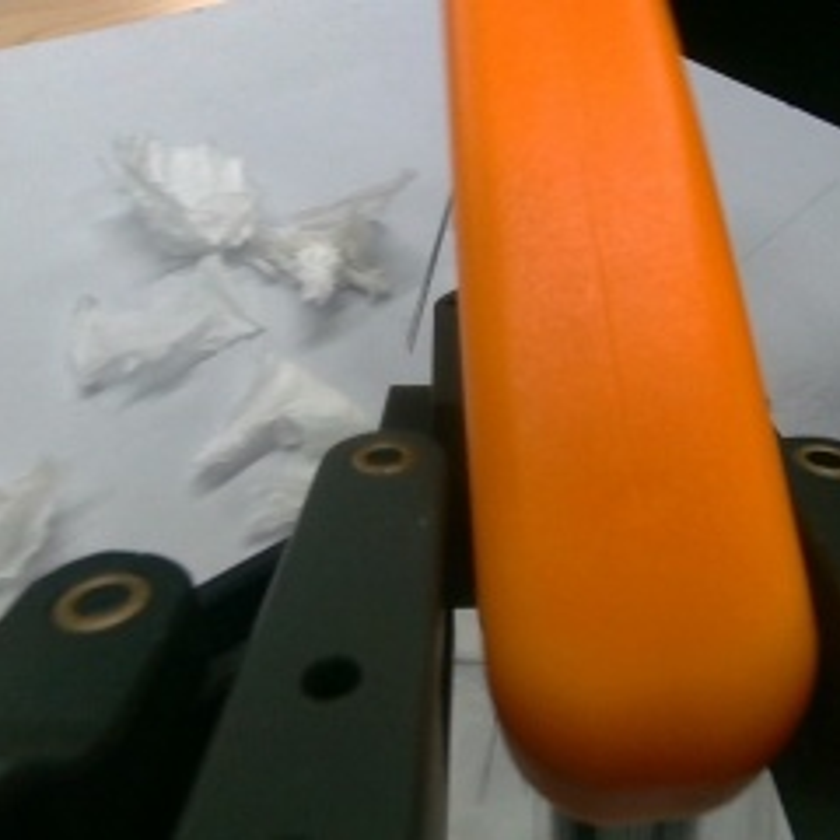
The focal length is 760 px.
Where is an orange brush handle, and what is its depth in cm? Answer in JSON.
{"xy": [638, 547], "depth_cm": 6.6}
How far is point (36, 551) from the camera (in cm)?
17.2
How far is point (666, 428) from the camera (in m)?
0.07
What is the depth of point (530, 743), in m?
0.06
